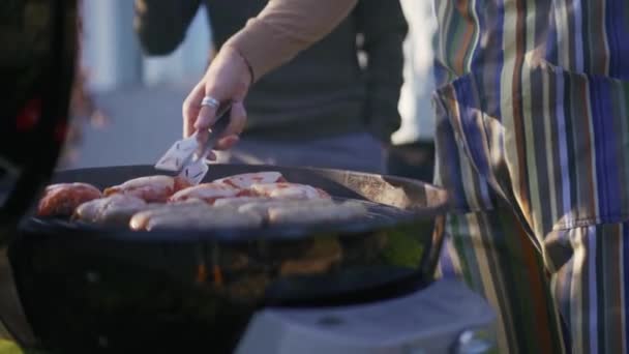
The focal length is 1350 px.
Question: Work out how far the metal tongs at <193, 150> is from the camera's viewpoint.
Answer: 77.2 inches

